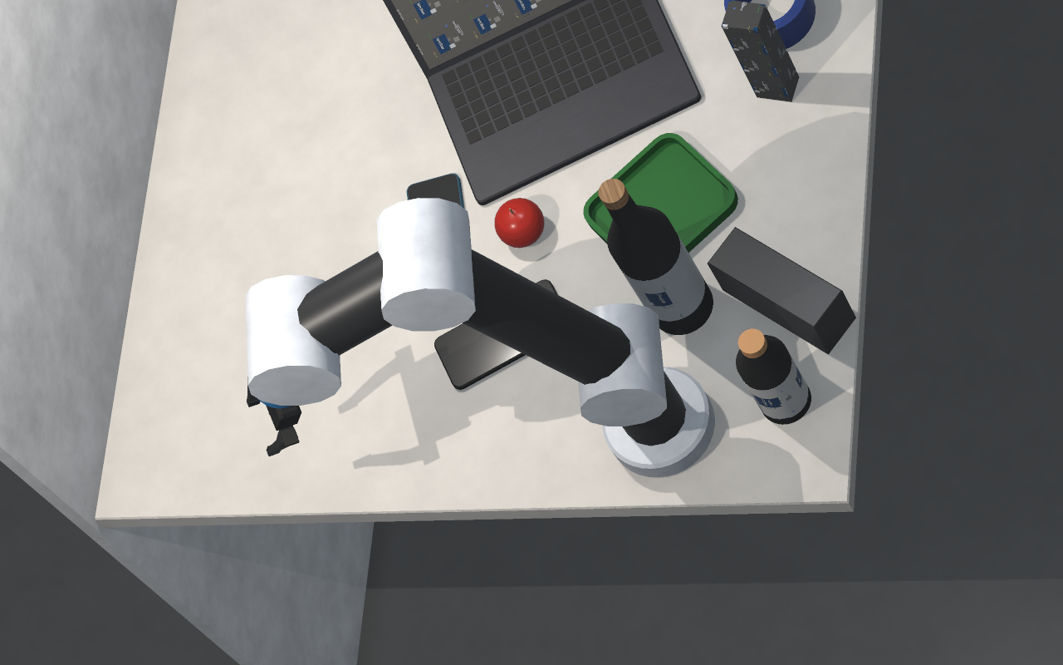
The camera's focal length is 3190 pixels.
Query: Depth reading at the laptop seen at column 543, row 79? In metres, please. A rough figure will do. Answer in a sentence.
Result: The depth is 3.9 metres.
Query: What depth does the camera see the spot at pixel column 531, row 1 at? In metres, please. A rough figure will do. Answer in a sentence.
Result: The depth is 3.9 metres.
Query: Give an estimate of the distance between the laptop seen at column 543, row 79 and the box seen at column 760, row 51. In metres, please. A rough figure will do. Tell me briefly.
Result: About 0.3 metres.
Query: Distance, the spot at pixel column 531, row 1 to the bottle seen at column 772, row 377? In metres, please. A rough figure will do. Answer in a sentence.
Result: That's roughly 0.7 metres.
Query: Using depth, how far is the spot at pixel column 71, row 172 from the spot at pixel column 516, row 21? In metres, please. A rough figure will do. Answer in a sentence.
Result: My estimate is 0.6 metres.
